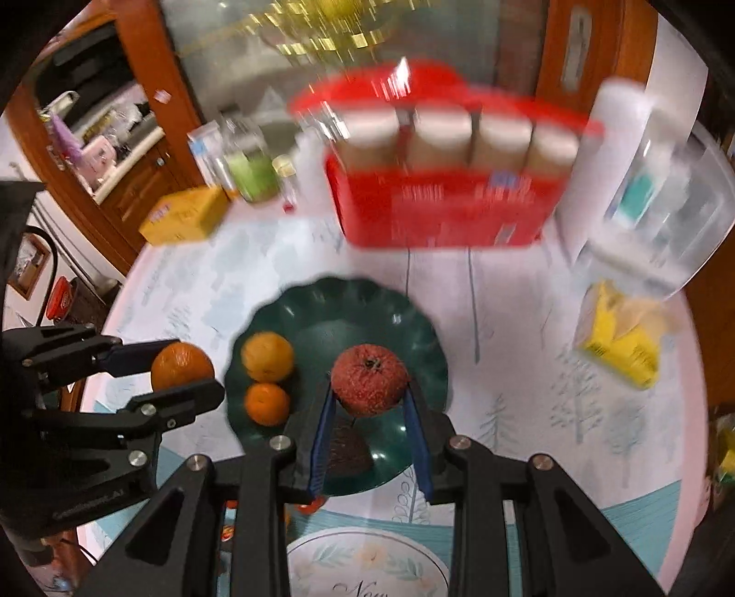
Input: Give me the direct distance from pixel 554,219 to the red apple @ 370,385. Roughly is fine.
Output: The distance is about 47 cm.
Input: Find which of the dark green scalloped plate @ 404,317 and the red apple @ 370,385 lies farther from the camera.
Output: The dark green scalloped plate, it's more distant.
Input: Tell me the distance between the camera and the yellow-orange fruit @ 268,357. Roughly is fine.
Output: Around 26 cm.
